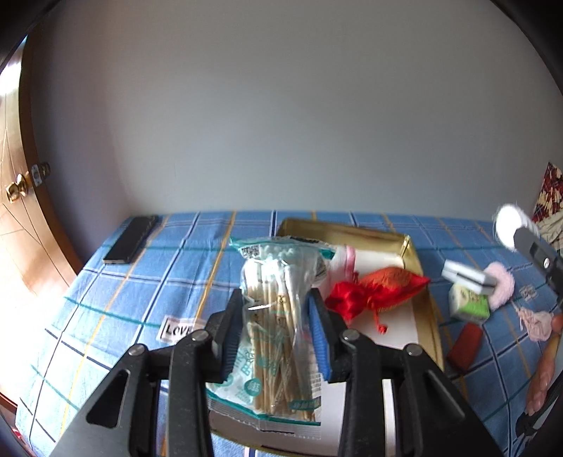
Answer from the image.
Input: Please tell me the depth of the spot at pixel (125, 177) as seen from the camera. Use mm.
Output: 409 mm
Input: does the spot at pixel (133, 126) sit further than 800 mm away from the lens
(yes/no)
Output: No
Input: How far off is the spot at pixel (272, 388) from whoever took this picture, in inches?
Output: 3 in
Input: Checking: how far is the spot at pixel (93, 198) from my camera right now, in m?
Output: 0.44 m
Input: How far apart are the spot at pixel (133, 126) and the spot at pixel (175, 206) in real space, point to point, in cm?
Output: 21 cm
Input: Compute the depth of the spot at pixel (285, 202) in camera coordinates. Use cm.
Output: 43 cm
